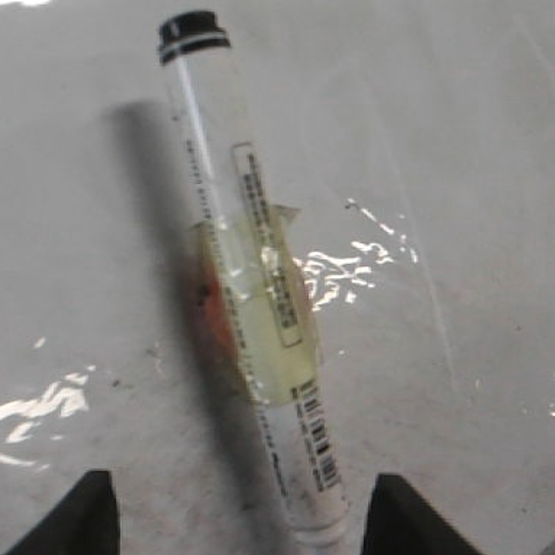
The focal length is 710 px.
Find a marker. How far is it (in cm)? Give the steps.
Location: (267, 307)
Edge pixels: (230, 330), (309, 307)
Apparent size = sqrt((309 - 230)^2 + (330 - 307)^2) = 82 px
True size: about 1.8 cm
Distance from the camera = focal length * true size / apparent size = 710 * 1.8 / 82 = 15.6 cm
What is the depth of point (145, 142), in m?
0.169
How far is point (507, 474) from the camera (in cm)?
23.0
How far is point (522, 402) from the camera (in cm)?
23.9
